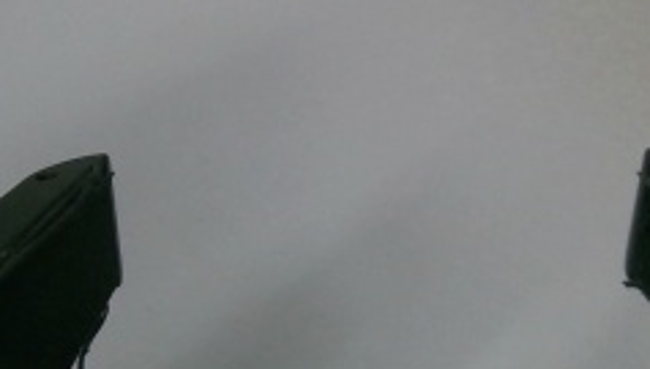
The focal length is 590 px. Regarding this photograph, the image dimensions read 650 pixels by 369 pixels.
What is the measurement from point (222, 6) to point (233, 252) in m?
0.096

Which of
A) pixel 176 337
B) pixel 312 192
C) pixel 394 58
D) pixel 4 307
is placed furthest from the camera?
pixel 394 58

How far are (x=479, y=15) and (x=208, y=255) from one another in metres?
0.133

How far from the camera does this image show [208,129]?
0.181m

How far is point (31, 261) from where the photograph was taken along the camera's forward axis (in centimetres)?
7.0

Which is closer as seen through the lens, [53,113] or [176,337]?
[176,337]

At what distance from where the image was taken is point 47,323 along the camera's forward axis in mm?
74

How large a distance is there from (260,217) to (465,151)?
6.6 cm

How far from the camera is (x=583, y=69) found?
206mm

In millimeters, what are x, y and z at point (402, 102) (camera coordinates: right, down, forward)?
(25, -27, 192)

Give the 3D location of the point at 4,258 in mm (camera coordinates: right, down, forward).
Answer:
(-36, 8, 66)

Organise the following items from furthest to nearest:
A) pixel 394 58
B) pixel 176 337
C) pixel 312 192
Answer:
1. pixel 394 58
2. pixel 312 192
3. pixel 176 337

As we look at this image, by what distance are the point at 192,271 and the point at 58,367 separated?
0.080 meters

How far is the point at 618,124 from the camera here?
0.638 ft

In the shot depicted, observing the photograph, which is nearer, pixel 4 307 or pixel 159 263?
pixel 4 307

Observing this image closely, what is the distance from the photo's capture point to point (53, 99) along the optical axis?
0.182m

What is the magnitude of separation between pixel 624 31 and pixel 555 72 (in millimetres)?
38

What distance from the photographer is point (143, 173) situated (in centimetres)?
17.1

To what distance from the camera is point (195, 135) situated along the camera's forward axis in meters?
0.179

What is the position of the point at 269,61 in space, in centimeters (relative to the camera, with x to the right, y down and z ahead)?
(-1.9, -4.2, 19.7)

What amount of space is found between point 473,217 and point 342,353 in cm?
5.5

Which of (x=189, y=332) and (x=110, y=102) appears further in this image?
(x=110, y=102)

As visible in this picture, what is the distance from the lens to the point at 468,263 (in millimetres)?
164
